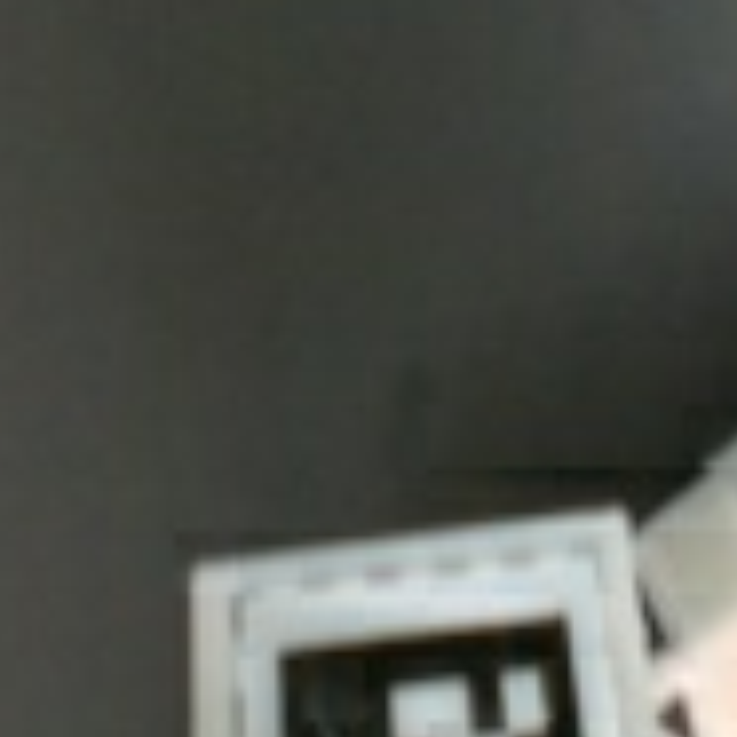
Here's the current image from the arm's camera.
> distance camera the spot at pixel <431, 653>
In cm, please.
Looks like 10.3 cm.
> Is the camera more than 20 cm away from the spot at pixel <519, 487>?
yes
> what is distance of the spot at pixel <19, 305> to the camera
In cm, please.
24.9 cm from the camera.
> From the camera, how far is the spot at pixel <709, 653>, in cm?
Its depth is about 23.3 cm.
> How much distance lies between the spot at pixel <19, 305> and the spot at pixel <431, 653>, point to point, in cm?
approx 16.5 cm
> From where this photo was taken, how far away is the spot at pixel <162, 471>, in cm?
Maybe 25.5 cm.
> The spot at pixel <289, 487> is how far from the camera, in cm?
25.8 cm, roughly.
